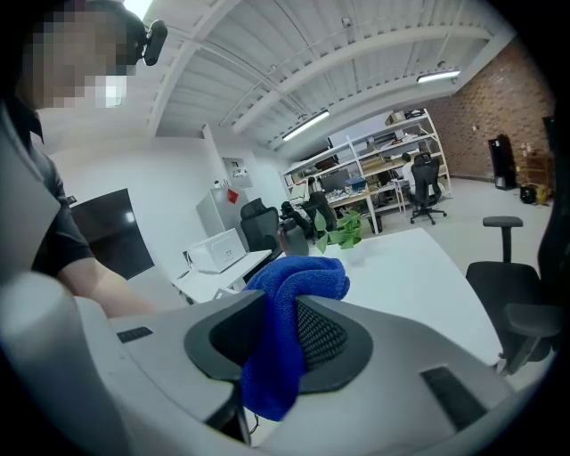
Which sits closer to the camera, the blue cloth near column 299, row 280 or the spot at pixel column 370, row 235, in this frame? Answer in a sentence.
Weighing the blue cloth near column 299, row 280 against the spot at pixel column 370, row 235 for camera distance, the nearer is the blue cloth near column 299, row 280.
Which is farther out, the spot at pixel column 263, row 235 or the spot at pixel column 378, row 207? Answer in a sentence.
Comparing how far the spot at pixel column 263, row 235 and the spot at pixel column 378, row 207 are from the camera, the farther is the spot at pixel column 378, row 207.
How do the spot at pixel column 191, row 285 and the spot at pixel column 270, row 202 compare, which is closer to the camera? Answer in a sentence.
Of the spot at pixel column 191, row 285 and the spot at pixel column 270, row 202, nearest the camera position is the spot at pixel column 191, row 285.
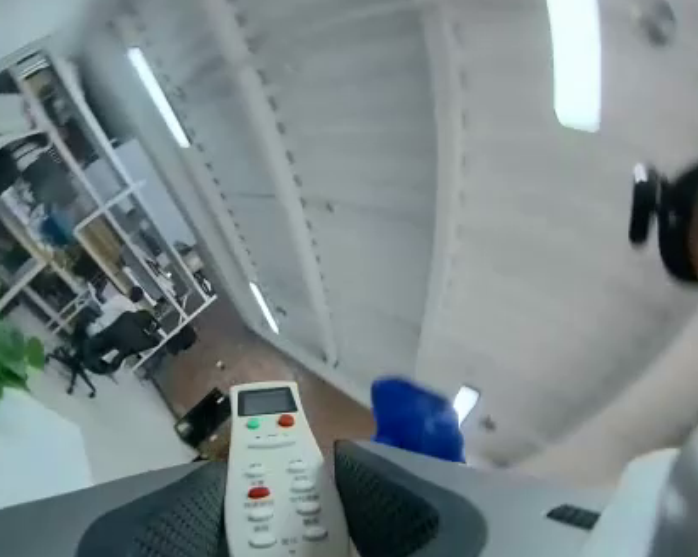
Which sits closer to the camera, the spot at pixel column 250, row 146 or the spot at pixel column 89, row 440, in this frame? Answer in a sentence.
Weighing the spot at pixel column 250, row 146 against the spot at pixel column 89, row 440 for camera distance, the nearer is the spot at pixel column 89, row 440.
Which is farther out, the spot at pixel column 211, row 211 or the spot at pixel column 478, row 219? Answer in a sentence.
Comparing how far the spot at pixel column 211, row 211 and the spot at pixel column 478, row 219 are from the camera, the farther is the spot at pixel column 211, row 211.
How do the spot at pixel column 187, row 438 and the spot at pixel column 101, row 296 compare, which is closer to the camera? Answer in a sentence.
Of the spot at pixel column 187, row 438 and the spot at pixel column 101, row 296, nearest the camera position is the spot at pixel column 101, row 296.
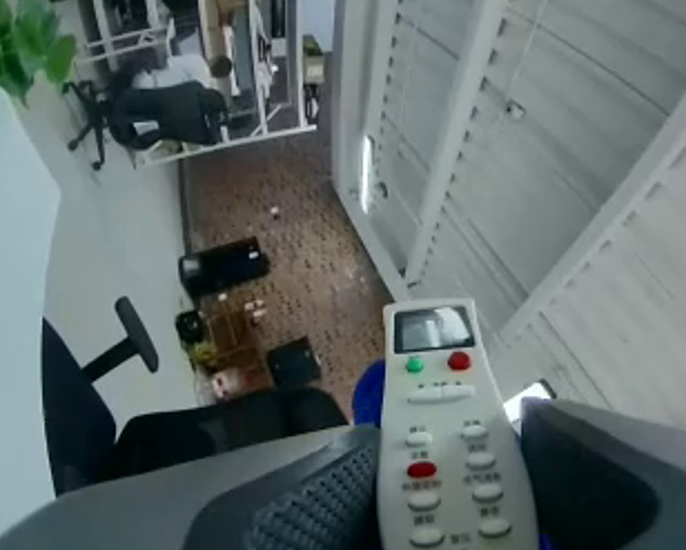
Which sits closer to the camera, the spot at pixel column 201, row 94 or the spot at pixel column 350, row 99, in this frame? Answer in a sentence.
Weighing the spot at pixel column 201, row 94 against the spot at pixel column 350, row 99 for camera distance, the nearer is the spot at pixel column 201, row 94.
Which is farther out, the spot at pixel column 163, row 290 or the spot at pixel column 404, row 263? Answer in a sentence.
Comparing how far the spot at pixel column 163, row 290 and the spot at pixel column 404, row 263 are from the camera, the farther is the spot at pixel column 404, row 263.
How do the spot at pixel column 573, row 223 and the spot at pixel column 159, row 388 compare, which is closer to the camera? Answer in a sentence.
Of the spot at pixel column 573, row 223 and the spot at pixel column 159, row 388, nearest the camera position is the spot at pixel column 573, row 223.
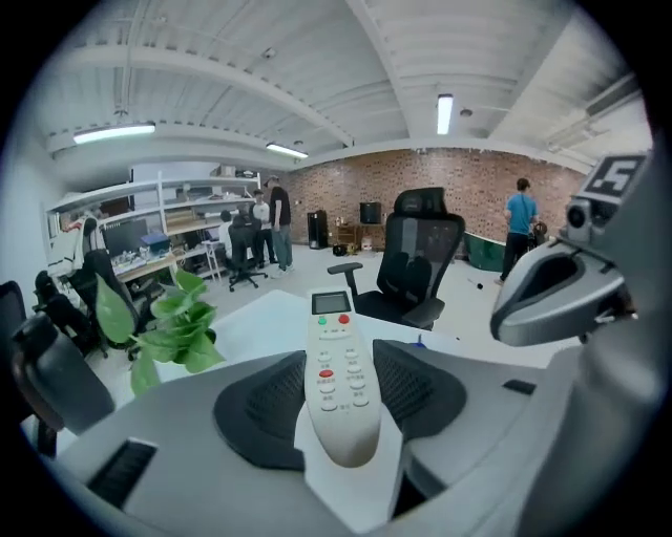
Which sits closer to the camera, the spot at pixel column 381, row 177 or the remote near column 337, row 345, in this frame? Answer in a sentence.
Weighing the spot at pixel column 381, row 177 against the remote near column 337, row 345 for camera distance, the nearer is the remote near column 337, row 345.
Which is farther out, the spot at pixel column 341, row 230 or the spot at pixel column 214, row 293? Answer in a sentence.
Comparing how far the spot at pixel column 341, row 230 and the spot at pixel column 214, row 293 are from the camera, the farther is the spot at pixel column 341, row 230.
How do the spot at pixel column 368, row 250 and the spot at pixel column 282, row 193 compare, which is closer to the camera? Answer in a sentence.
Of the spot at pixel column 368, row 250 and the spot at pixel column 282, row 193, nearest the camera position is the spot at pixel column 282, row 193.
